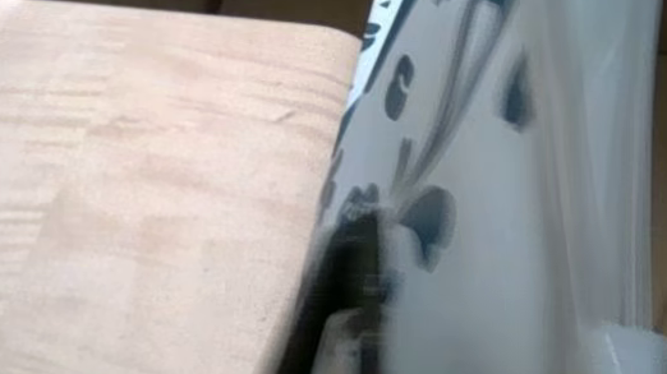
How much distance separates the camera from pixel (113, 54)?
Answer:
approximately 42.7 cm
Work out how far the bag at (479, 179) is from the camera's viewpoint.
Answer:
approximately 8.5 cm
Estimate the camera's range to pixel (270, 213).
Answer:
approximately 35.8 cm
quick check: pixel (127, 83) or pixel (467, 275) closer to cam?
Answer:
pixel (467, 275)
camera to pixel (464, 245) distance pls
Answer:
approximately 8.3 cm
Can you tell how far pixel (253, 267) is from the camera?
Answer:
approximately 33.8 cm
